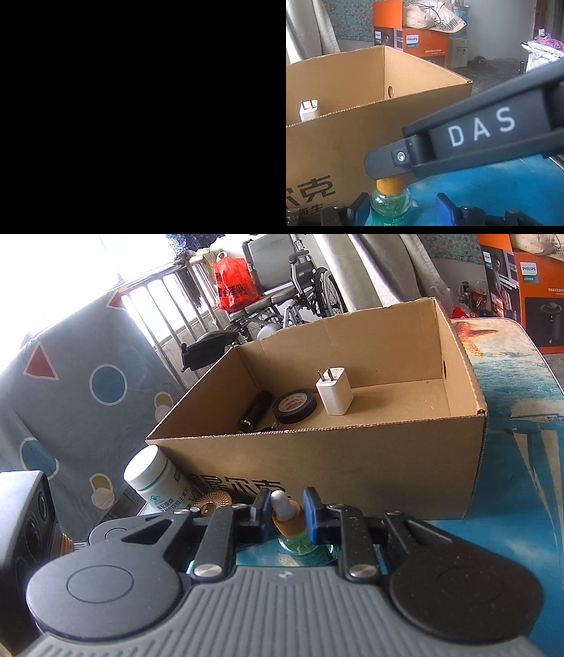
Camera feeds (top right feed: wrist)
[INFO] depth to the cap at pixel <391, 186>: 131 mm
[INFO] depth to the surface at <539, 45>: 1362 mm
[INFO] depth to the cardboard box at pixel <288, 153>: 136 mm
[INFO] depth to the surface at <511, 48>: 3197 mm
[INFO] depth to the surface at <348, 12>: 1746 mm
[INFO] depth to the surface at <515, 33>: 3093 mm
